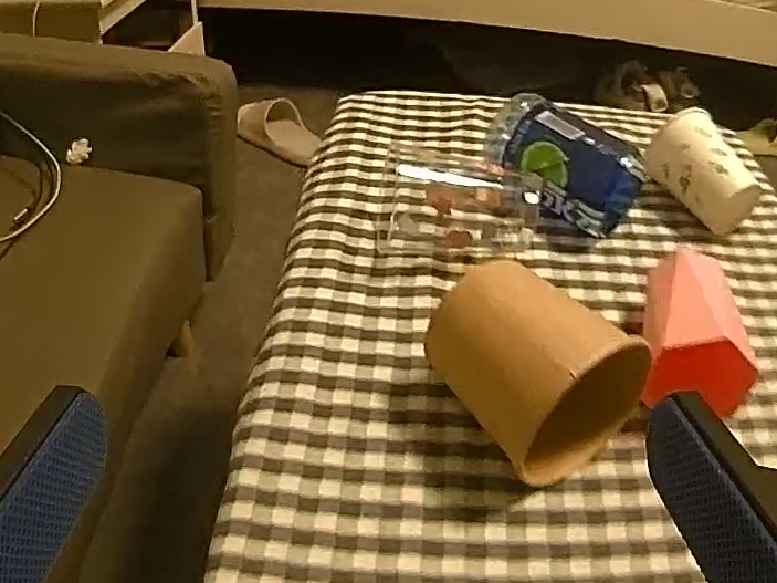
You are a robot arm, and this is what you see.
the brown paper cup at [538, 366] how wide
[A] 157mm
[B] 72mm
[B] 72mm
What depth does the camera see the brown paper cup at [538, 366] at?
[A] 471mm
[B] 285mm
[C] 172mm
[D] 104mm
[B] 285mm
